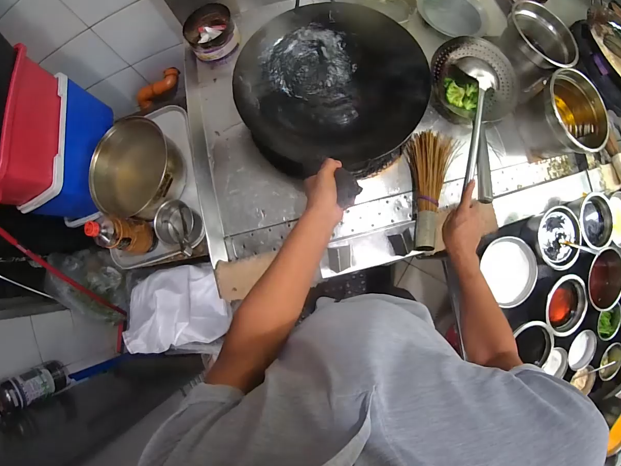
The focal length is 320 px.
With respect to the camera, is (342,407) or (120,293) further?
(120,293)

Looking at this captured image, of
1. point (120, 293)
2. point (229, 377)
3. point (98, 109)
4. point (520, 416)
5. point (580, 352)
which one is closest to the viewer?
point (520, 416)

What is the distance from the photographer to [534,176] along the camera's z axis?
2.401ft

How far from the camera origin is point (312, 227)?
51.1cm

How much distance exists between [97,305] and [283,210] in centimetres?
117.0

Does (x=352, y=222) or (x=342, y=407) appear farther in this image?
(x=352, y=222)

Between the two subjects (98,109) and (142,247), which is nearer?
(142,247)

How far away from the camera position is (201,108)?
81.7 centimetres

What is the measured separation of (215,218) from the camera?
0.800 m

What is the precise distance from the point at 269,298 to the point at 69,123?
2.842 ft

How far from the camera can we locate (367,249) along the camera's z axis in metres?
0.745

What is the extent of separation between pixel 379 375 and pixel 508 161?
2.436 feet

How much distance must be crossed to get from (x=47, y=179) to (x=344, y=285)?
1.207 meters

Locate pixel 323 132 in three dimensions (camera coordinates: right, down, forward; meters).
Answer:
(0.029, -0.234, 0.718)

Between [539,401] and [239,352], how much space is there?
35.2 centimetres

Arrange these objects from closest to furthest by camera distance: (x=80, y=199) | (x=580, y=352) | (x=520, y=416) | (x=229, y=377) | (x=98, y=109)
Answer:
(x=520, y=416), (x=229, y=377), (x=580, y=352), (x=80, y=199), (x=98, y=109)

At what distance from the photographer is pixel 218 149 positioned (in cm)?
79.9

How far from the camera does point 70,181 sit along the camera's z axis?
2.415 feet

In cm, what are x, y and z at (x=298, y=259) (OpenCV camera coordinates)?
(-1.8, 4.1, 49.3)

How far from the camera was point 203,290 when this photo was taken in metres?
1.240

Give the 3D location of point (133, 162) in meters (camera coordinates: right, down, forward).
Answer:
(-0.502, -0.189, 0.781)

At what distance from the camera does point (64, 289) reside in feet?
3.744

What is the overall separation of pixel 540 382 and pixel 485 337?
24.6 cm
